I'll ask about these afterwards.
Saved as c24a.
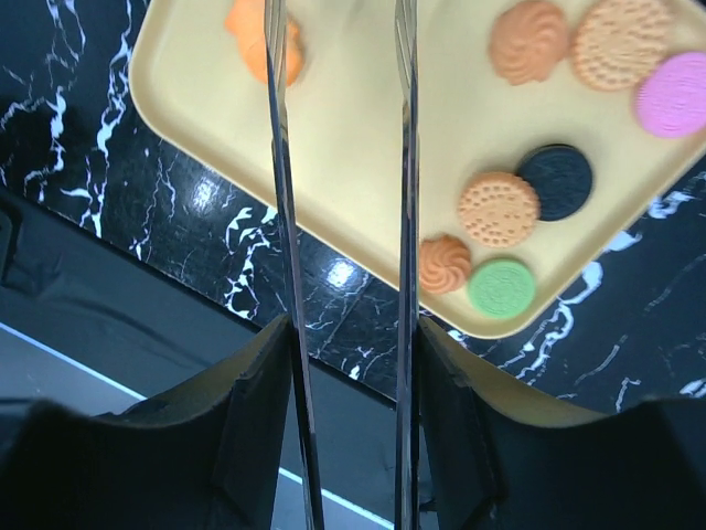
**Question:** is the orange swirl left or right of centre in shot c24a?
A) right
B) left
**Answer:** A)

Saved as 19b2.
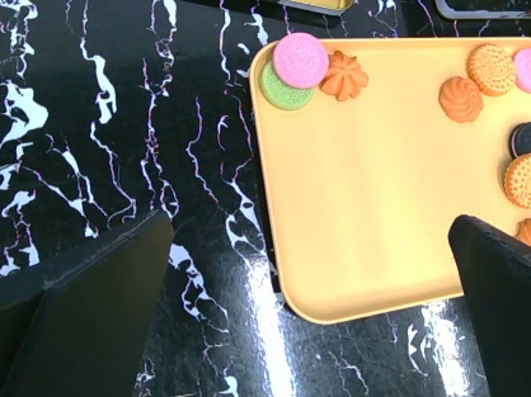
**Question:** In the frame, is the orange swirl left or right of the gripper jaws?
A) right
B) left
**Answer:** A)

